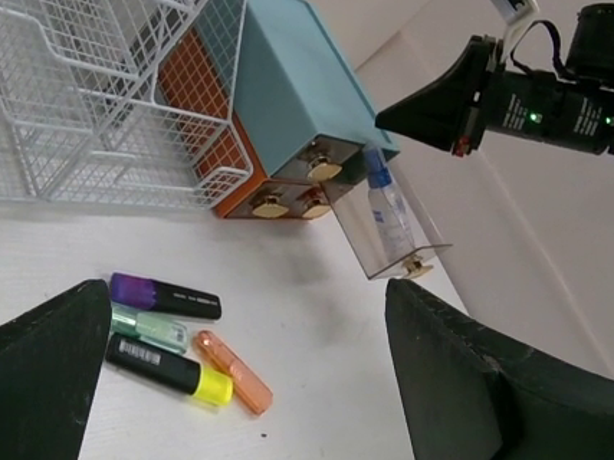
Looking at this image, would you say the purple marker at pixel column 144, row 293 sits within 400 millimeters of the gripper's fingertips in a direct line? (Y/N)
Y
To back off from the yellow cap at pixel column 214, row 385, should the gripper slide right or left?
right
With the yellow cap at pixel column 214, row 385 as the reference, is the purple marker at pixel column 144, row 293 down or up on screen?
up
